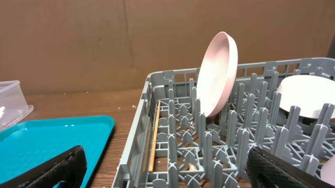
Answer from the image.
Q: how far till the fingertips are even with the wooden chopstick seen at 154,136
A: Roughly 0.210 m.
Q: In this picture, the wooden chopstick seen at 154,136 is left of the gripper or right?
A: My answer: left.
